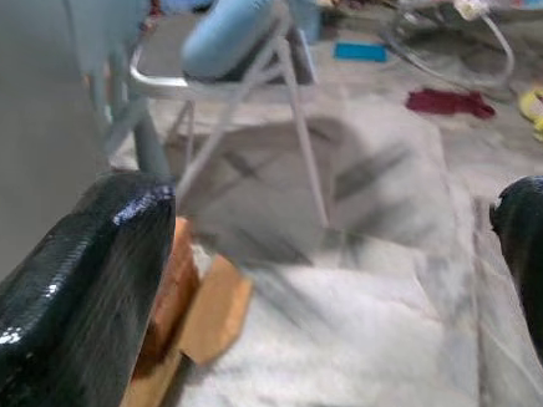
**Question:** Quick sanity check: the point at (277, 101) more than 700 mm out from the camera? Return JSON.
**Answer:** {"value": true}

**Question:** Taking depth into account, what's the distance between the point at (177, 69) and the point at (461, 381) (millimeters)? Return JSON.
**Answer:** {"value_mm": 808}

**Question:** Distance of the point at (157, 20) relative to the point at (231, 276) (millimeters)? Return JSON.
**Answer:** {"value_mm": 629}

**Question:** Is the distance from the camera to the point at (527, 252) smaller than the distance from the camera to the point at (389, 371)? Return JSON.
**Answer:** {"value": true}

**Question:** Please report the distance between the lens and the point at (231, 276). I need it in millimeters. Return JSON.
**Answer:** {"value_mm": 1081}

